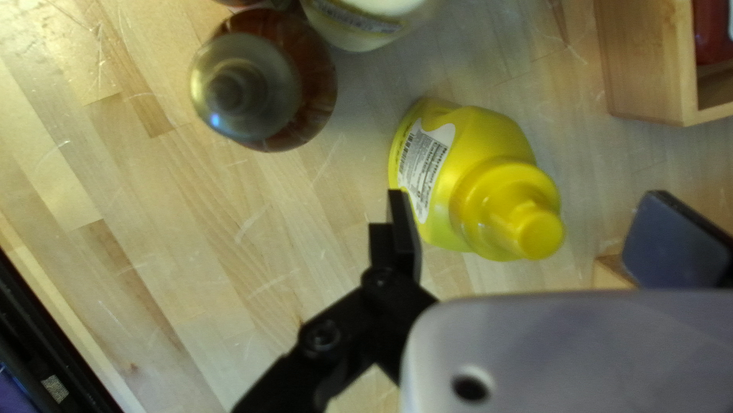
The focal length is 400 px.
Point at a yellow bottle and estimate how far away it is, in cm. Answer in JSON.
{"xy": [485, 197], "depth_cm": 14.7}
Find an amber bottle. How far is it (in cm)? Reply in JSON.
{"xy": [263, 72], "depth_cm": 11.1}
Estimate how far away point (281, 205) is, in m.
0.284
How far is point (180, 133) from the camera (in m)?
0.263
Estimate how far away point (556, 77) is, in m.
0.275
